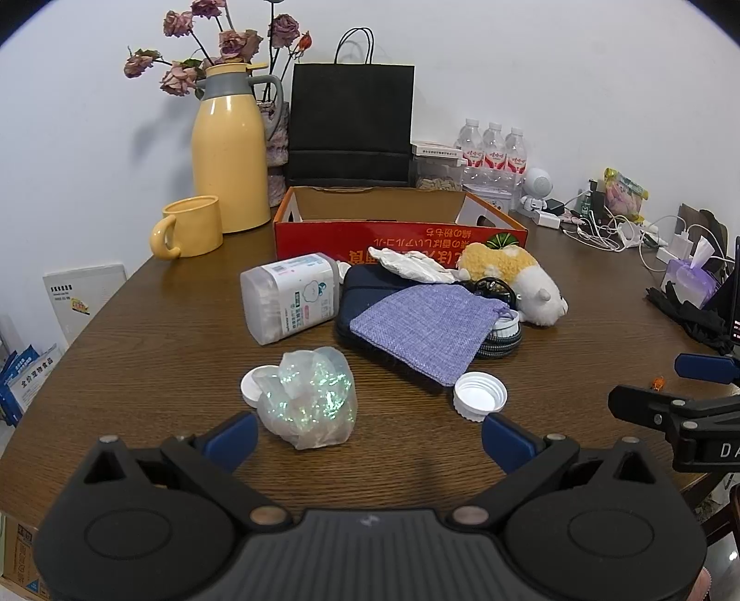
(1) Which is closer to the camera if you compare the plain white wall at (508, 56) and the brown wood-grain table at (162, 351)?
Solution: brown wood-grain table
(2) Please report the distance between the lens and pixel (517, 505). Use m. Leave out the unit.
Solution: 0.063
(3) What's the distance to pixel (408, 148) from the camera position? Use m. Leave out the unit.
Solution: 0.643
